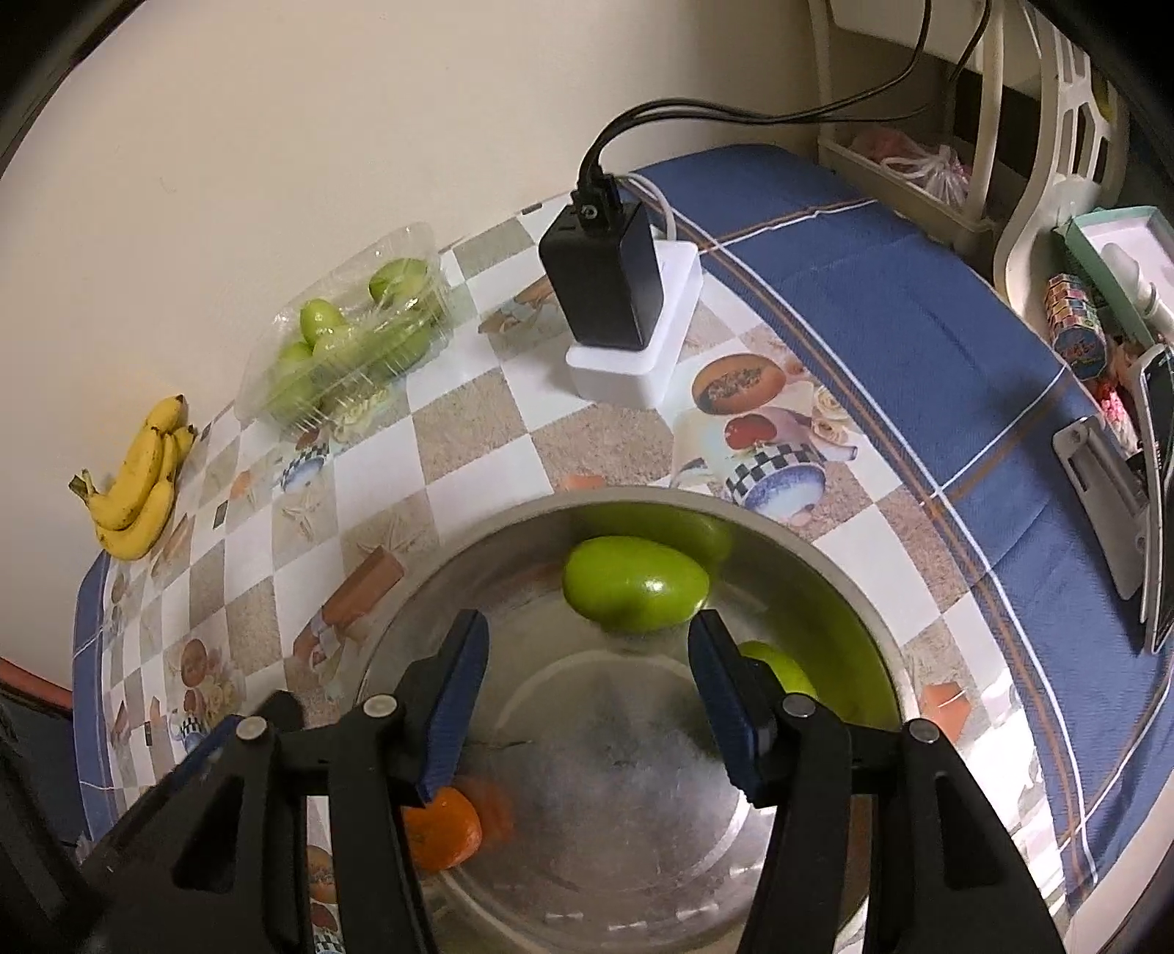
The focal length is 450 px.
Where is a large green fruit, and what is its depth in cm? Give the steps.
Pixel: (629, 584)
Endpoints: (563, 584), (709, 584)
Size in the image = 709 - 563 = 146 px
Physical size: about 5.7 cm
Distance from the camera = focal length * physical size / size in the image = 450 * 5.7 / 146 = 17.6 cm
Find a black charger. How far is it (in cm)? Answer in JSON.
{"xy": [596, 253], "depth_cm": 16.0}
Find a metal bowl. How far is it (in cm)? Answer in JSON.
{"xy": [621, 839], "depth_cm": 14.9}
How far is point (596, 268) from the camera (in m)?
0.167
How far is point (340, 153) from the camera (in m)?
0.254
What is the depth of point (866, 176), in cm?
29.4
